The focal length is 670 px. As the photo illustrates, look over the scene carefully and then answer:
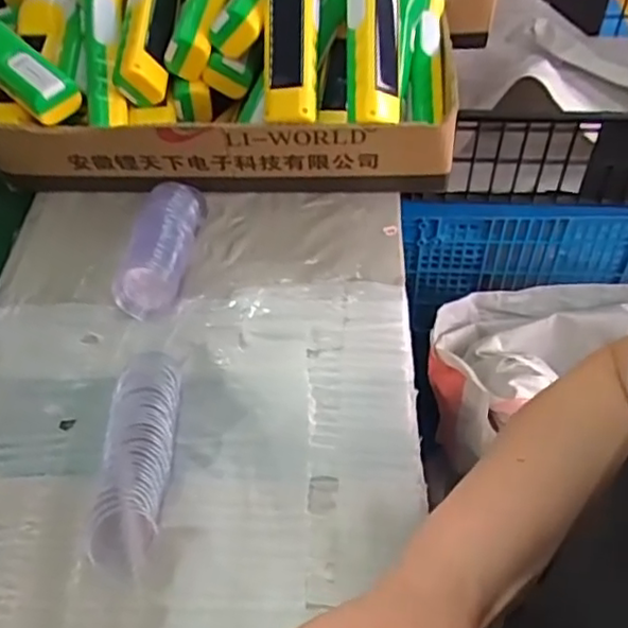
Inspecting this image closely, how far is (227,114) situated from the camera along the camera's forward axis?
0.601 meters

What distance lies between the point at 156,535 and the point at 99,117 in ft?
1.151

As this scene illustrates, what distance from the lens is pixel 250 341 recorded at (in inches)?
20.06

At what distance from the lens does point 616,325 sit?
0.851 meters

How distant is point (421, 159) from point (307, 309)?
0.167 metres

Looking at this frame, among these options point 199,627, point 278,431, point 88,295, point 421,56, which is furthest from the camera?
point 421,56

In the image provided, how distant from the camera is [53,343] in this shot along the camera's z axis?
51.7 centimetres

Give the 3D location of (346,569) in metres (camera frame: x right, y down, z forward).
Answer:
(0.019, 0.152, 0.396)

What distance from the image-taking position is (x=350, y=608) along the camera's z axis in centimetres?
24.7

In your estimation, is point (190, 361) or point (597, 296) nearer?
point (190, 361)

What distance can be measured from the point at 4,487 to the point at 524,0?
0.979 metres

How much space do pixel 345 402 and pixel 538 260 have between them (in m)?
0.596

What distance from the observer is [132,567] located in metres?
0.400

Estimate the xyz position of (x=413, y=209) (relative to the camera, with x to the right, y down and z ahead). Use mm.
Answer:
(129, -136, 879)

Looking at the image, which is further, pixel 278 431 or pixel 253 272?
pixel 253 272

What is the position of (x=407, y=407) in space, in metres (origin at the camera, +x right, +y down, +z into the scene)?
(0.066, 0.066, 0.469)

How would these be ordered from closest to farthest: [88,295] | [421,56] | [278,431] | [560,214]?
[278,431], [88,295], [421,56], [560,214]

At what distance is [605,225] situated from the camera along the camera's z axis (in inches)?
35.38

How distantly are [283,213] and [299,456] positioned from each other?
0.798 feet

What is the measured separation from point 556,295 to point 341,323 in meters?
0.510

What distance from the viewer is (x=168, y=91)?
1.919ft

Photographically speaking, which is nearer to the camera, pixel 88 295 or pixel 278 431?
pixel 278 431

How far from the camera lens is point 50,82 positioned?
1.803ft
